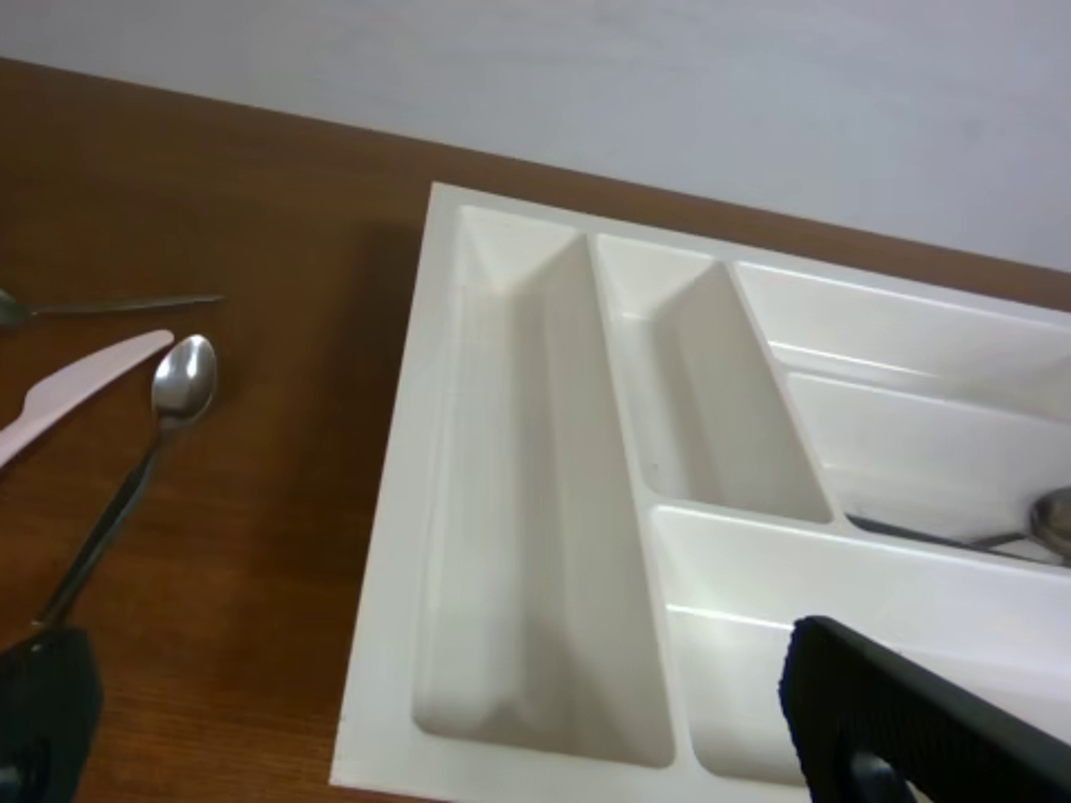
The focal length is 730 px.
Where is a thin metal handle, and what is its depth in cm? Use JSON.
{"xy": [119, 509], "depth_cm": 27.1}
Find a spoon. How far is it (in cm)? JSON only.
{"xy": [184, 382], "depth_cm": 30.7}
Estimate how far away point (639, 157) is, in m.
0.60
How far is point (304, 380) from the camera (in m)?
0.34
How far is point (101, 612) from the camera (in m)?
0.24
